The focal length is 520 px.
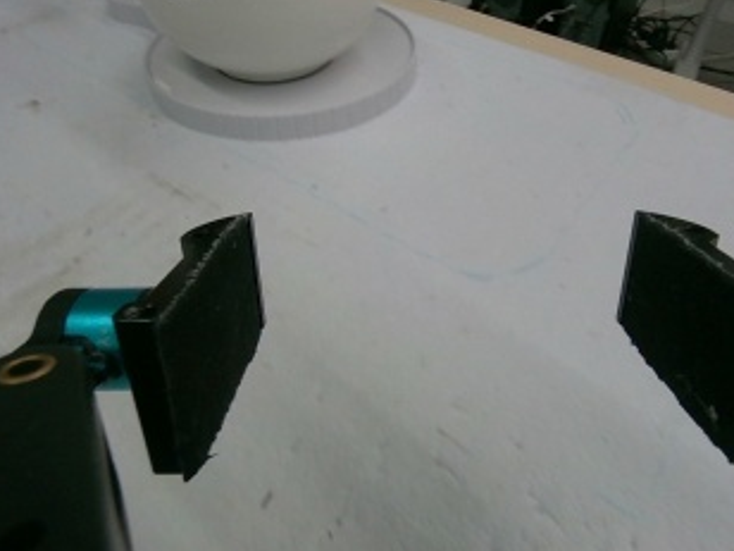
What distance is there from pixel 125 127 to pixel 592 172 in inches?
9.99

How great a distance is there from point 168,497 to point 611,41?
70.23 inches

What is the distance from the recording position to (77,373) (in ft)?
0.227

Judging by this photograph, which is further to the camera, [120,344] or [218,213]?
[218,213]

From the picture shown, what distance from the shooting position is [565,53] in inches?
14.11

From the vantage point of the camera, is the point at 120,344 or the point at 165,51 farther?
the point at 165,51

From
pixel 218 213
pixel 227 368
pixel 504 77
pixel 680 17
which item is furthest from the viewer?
pixel 680 17

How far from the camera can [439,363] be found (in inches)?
7.37

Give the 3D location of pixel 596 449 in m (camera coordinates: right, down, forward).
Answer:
(0.075, 0.056, 0.163)

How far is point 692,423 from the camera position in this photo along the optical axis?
167 mm

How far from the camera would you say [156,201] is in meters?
0.252

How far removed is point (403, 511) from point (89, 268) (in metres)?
0.163

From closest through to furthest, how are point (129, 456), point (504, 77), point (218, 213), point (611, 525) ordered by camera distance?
point (611, 525), point (129, 456), point (218, 213), point (504, 77)

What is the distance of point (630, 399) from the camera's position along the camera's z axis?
17.4 cm

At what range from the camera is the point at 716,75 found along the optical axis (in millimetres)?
1542

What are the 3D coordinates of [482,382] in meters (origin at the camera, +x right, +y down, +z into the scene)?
(0.041, 0.038, 0.181)

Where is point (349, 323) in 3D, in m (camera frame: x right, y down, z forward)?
(-0.007, 0.018, 0.201)

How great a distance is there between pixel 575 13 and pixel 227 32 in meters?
1.505

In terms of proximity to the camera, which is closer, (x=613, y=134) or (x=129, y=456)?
(x=129, y=456)

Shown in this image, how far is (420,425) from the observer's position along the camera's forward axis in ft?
0.564

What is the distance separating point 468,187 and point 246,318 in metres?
0.173

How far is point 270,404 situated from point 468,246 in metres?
0.106

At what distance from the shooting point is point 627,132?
0.919 ft
